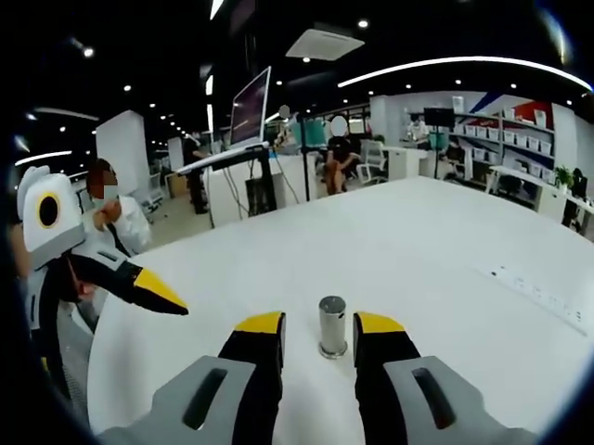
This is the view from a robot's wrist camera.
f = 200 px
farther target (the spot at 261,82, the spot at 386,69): spot at 386,69
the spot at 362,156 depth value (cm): 226
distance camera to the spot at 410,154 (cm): 293
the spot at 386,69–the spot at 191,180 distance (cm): 473
